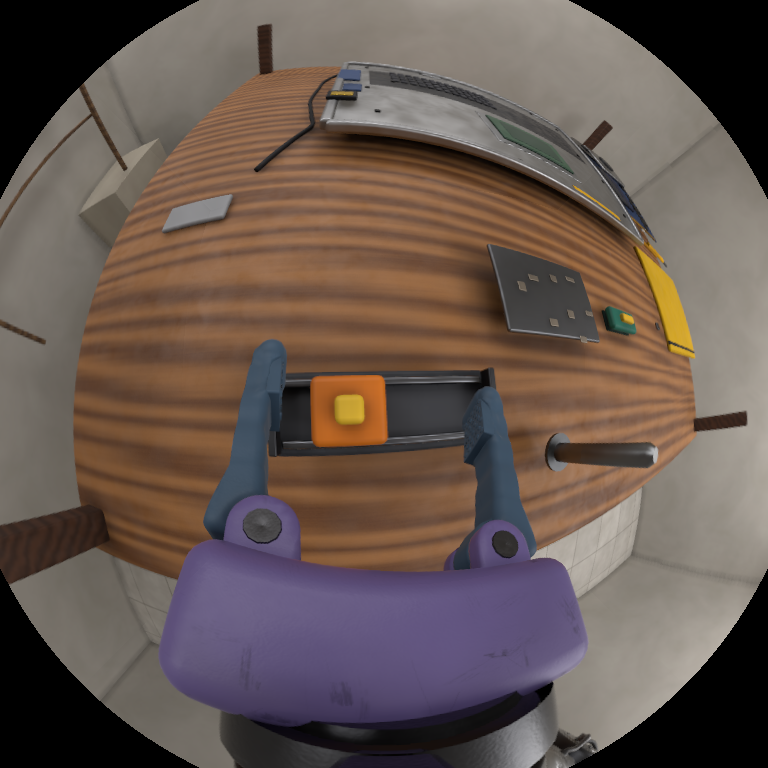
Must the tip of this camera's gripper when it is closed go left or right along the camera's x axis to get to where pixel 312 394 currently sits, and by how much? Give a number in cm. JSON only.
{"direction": "left", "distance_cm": 5.4}

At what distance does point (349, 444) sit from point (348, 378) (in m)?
0.051

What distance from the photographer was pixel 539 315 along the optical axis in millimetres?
303

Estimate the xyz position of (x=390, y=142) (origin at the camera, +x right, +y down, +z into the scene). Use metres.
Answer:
(0.014, -0.523, 0.381)

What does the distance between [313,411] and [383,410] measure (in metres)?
0.054

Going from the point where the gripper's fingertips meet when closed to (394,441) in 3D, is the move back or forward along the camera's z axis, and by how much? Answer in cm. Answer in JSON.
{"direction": "forward", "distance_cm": 9.5}

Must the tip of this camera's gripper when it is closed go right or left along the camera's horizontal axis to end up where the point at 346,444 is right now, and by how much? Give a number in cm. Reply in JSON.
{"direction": "left", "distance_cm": 2.7}

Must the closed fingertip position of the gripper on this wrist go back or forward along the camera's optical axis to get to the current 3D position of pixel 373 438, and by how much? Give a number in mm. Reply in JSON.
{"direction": "forward", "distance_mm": 58}

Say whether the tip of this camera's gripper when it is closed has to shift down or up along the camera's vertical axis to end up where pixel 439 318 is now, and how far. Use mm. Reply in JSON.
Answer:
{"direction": "up", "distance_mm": 85}

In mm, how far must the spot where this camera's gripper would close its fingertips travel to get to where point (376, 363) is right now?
161

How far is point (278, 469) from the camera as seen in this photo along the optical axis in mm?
256

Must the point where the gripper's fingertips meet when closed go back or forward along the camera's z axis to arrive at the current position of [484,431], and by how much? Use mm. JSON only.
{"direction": "back", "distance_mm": 31}

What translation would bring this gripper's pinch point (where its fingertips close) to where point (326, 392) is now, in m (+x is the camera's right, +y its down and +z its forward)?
(-0.043, 0.006, 0.058)

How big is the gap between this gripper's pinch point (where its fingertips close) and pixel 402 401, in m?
0.113

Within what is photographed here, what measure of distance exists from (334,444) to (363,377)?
57 mm

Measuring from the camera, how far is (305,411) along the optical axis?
0.750ft

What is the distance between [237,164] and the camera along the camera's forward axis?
313 millimetres

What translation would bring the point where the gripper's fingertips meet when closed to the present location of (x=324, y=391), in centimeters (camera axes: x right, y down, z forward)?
(-4.4, 0.5, 5.8)

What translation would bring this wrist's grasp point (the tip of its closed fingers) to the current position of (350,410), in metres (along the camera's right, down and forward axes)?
(-0.023, 0.018, 0.047)

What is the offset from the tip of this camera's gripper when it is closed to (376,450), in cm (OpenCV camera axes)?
(-0.6, 6.2, 9.9)
